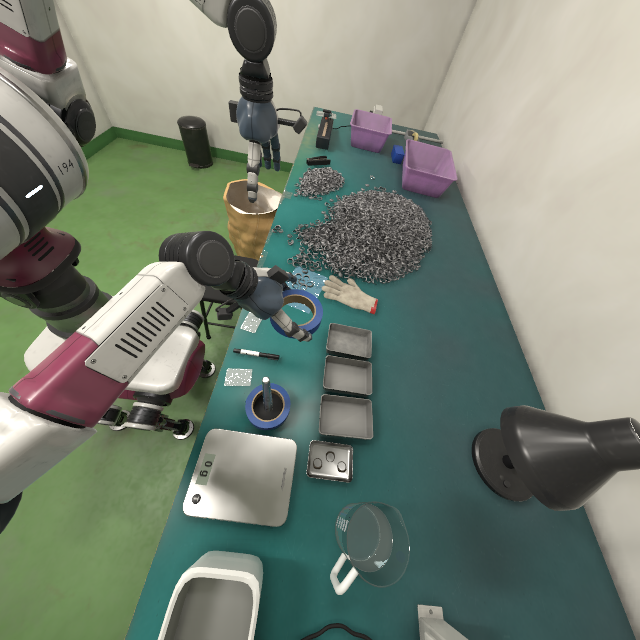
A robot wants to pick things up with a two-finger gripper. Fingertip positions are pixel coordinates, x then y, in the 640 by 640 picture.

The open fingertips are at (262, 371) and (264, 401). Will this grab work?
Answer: Yes

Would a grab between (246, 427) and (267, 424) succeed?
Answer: No

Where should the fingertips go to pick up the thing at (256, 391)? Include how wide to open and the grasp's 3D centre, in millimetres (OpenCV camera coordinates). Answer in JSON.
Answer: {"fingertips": [[252, 383], [279, 382]], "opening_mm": 56, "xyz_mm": [-110, 130, 516]}

